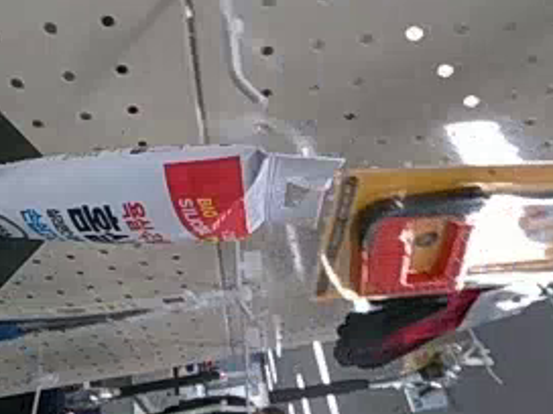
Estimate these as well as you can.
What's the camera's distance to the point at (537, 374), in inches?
The camera is 77.1 in from the point at (537, 374).
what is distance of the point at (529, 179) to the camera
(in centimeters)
Roughly 28.1 cm from the viewpoint.
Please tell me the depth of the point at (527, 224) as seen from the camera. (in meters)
About 0.312 m from the camera.
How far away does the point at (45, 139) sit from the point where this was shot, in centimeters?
Roughly 26.0 cm.
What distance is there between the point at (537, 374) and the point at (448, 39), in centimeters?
approx 211.2 cm
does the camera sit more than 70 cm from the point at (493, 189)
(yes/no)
No
